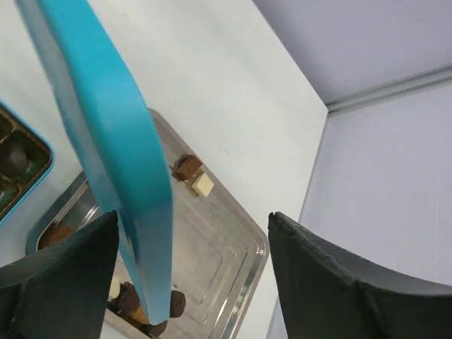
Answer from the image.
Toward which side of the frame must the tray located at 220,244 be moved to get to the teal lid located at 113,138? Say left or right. left
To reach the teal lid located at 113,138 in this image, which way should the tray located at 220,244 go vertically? up
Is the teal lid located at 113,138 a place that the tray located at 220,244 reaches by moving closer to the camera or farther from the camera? closer
